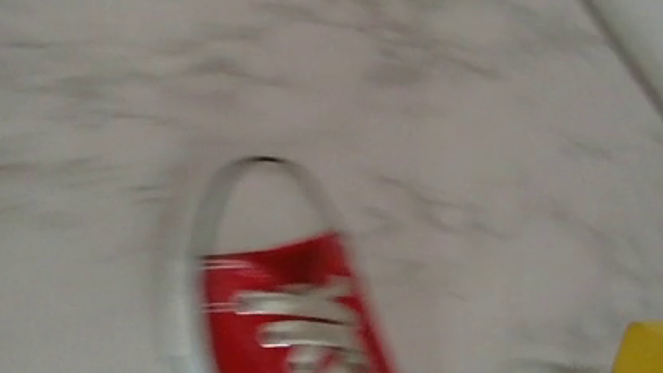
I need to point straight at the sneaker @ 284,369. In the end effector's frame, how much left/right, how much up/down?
left by 0.6 cm; down by 12.0 cm

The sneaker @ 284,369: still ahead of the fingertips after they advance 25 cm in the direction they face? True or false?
false

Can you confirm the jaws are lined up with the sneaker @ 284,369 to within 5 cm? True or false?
false

